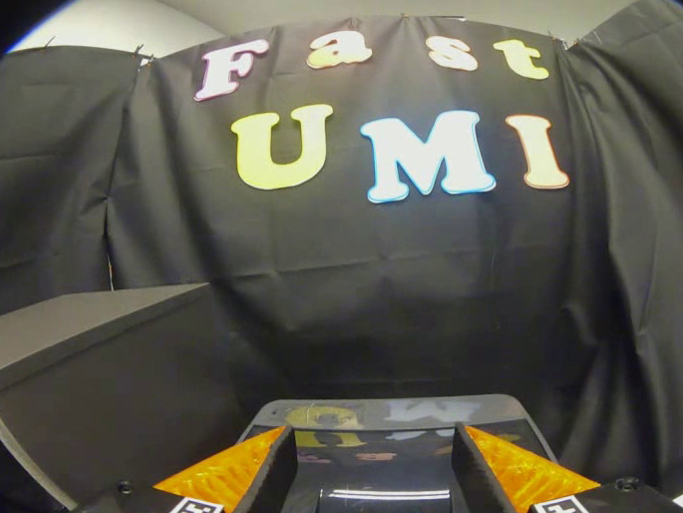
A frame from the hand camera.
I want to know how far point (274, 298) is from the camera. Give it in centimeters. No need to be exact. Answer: I'd estimate 94 centimetres.
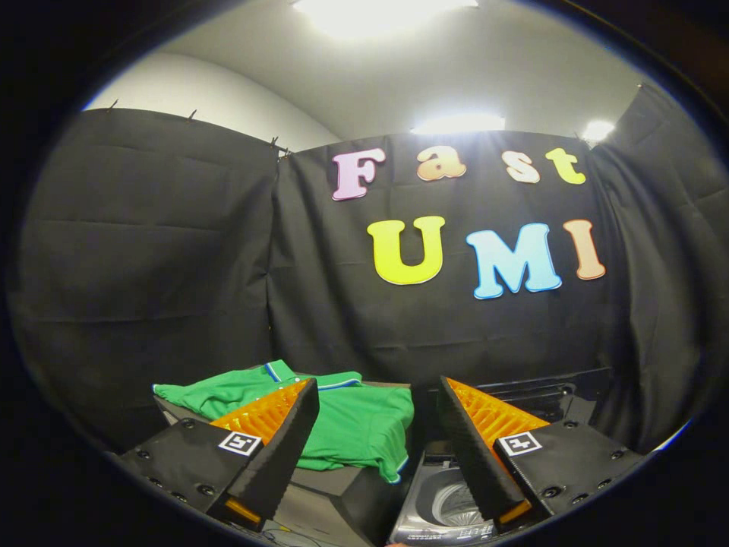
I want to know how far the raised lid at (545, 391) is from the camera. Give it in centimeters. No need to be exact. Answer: I'd estimate 28 centimetres.
